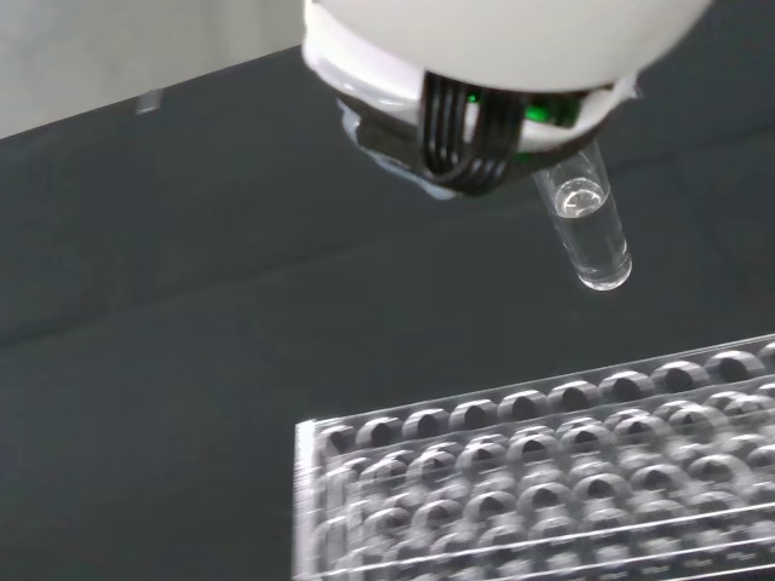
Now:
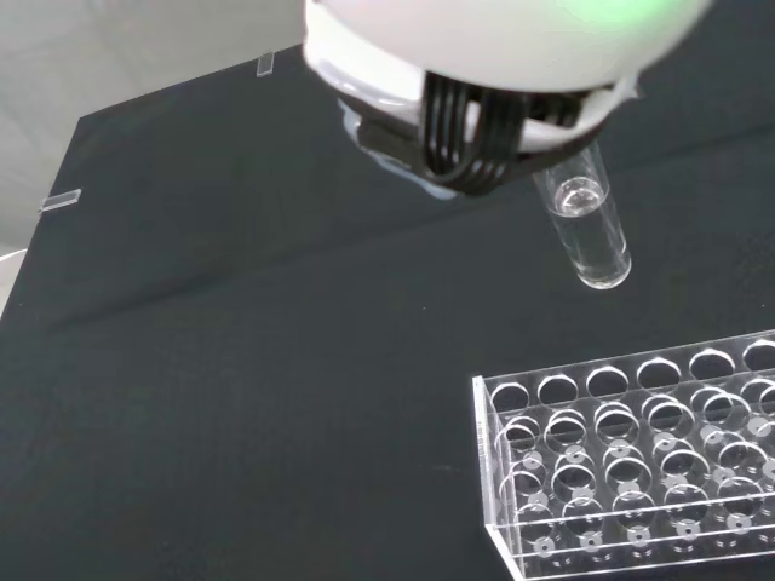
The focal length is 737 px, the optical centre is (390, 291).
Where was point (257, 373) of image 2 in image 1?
[111, 418]
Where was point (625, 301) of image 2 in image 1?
[472, 340]
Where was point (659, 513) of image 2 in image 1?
[484, 554]
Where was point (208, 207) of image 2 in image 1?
[80, 245]
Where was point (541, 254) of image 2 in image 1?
[399, 293]
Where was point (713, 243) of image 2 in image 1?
[557, 283]
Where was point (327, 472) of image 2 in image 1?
[171, 521]
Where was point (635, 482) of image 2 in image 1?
[465, 522]
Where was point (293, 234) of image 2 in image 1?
[162, 273]
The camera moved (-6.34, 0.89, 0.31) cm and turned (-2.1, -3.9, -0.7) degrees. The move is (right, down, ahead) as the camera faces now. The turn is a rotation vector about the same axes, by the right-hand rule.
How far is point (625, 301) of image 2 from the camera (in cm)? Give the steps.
In image 1: (472, 340)
Lens distortion: small
With the camera's turn undone = (472, 340) rotated by (2.1, 3.9, 0.7) degrees = (523, 315)
Disparity in x = 523 - 625 = -102 px
Pixels from centre = 523 - 390 = 133 px
Depth = (focal length * move right - pixels from centre * move ahead) / disparity = (737 * (-6.34) - 133 * 0.31) / (-102) = (-4672.58 - 41.23) / (-102) = -4713.81 / (-102) = 46.2 cm
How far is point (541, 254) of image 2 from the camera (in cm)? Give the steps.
In image 1: (399, 293)
Lens distortion: small
With the camera's turn undone = (399, 293) rotated by (2.1, 3.9, 0.7) degrees = (449, 266)
Disparity in x = 449 - 541 = -92 px
Pixels from centre = 449 - 390 = 59 px
Depth = (focal length * move right - pixels from centre * move ahead) / disparity = (737 * (-6.34) - 59 * 0.31) / (-92) = (-4672.58 - 18.29) / (-92) = -4690.87 / (-92) = 51.0 cm
